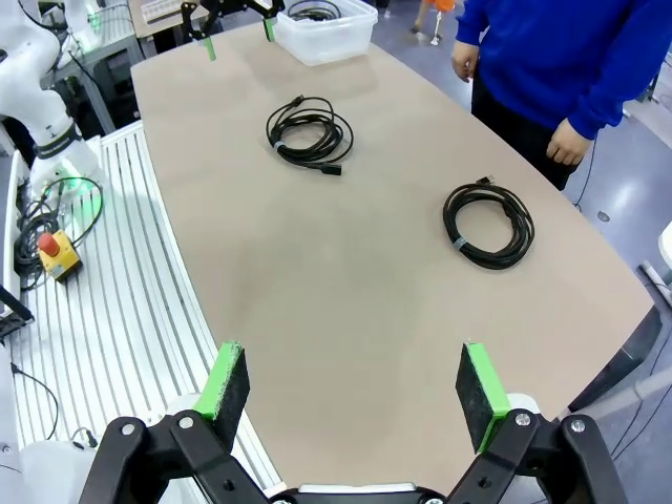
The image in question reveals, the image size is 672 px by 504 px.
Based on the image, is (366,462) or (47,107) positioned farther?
(47,107)

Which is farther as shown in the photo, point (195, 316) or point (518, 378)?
point (195, 316)

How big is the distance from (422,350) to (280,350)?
0.553 ft

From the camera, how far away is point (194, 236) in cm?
53.3

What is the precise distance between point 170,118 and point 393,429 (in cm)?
71.1

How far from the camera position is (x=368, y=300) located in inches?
18.67

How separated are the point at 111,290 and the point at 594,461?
0.768 meters

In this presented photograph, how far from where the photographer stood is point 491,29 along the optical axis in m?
0.763

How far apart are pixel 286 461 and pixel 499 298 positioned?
1.095 feet

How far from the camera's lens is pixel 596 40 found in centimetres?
54.2

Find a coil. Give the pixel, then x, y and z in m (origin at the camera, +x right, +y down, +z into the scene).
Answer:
(311, 127), at (-0.047, -0.242, 0.669)

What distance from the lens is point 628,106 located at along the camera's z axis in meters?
2.431

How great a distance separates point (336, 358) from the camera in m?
0.433

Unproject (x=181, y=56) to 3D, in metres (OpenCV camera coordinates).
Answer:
(-0.428, -0.558, 0.878)

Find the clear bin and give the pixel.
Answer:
(321, 32)

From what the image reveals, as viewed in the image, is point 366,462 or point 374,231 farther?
point 374,231

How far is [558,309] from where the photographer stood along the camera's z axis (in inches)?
18.15

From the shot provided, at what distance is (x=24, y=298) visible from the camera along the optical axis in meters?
0.633

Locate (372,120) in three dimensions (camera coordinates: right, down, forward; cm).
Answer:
(6.6, -26.1, 67.9)
